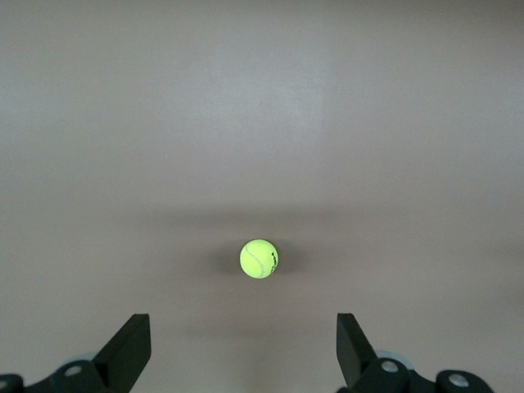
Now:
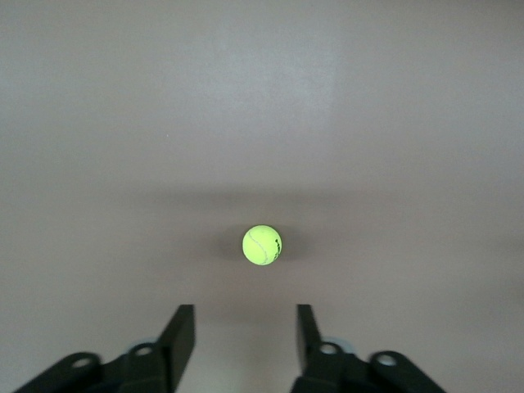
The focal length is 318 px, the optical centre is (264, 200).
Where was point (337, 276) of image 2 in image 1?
[334, 287]
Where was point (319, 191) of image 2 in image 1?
[313, 205]
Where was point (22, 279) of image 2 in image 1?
[26, 298]
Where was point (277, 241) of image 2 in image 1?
[273, 254]
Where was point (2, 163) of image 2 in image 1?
[9, 186]
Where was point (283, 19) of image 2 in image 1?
[273, 44]
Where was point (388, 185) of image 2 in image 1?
[379, 197]
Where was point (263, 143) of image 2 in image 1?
[257, 160]
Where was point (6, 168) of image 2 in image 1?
[12, 190]
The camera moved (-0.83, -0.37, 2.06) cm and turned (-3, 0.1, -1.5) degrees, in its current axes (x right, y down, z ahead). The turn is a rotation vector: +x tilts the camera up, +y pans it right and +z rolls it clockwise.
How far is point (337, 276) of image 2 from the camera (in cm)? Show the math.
Match in image 1: (334, 287)
Lens distortion: small
Corrected for the turn = (334, 287) rotated by (3, -0.1, 1.5) degrees = (330, 271)
Shift in x = 330 - 337 = -7 px, too small to triangulate
Depth by eye ≈ 57.7 cm
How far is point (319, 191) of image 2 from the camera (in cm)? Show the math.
Match in image 1: (313, 205)
Lens distortion: small
Corrected for the turn = (313, 205) rotated by (3, -0.1, 1.5) degrees = (313, 190)
Shift in x = 313 - 319 = -6 px, too small to triangulate
Depth by eye ≈ 54.1 cm
